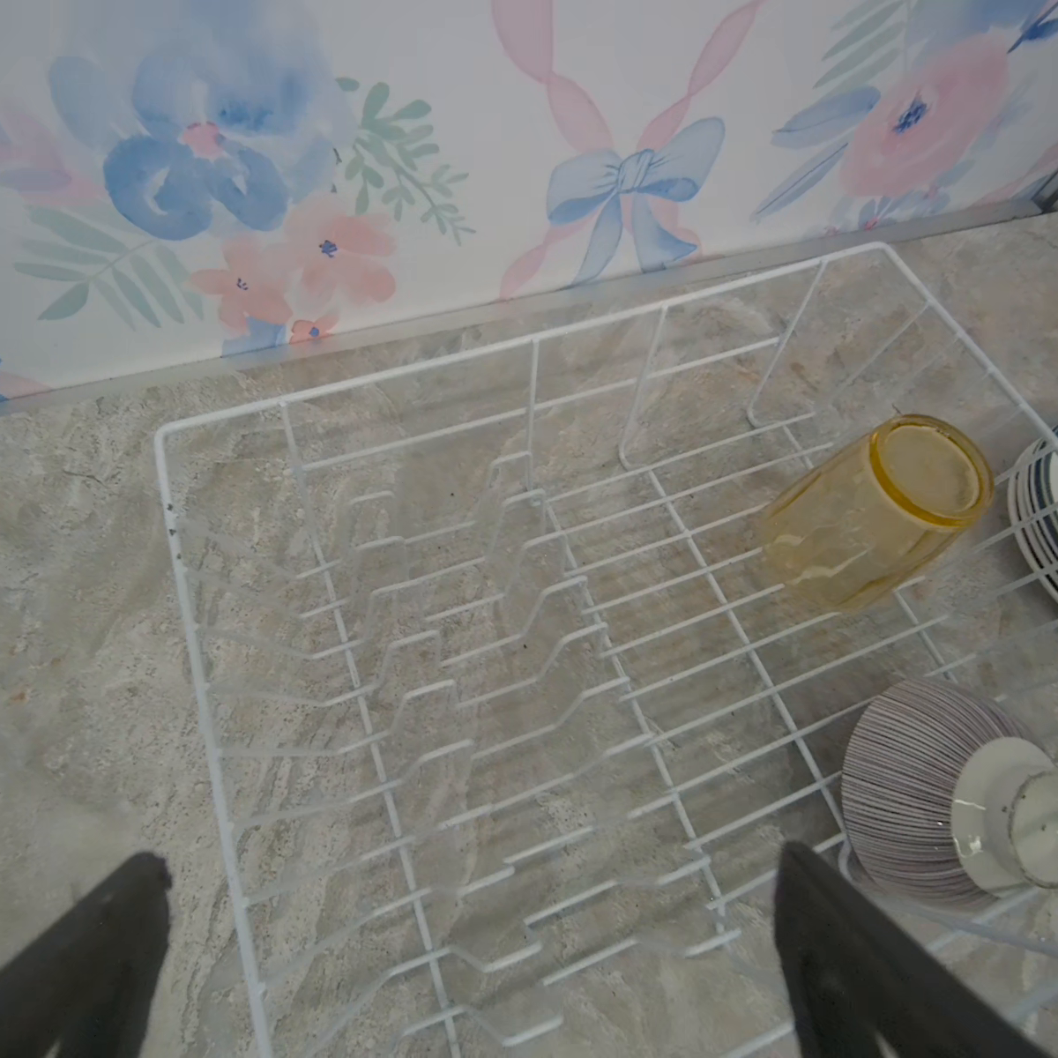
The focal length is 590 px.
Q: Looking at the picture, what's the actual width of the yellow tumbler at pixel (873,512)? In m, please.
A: Around 0.074 metres across.
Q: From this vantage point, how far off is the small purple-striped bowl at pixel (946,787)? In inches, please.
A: 11.1 inches.
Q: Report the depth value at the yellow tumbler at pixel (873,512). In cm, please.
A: Its depth is about 30.7 centimetres.
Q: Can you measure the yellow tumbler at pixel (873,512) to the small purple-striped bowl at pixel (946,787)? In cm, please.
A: 12.7 centimetres
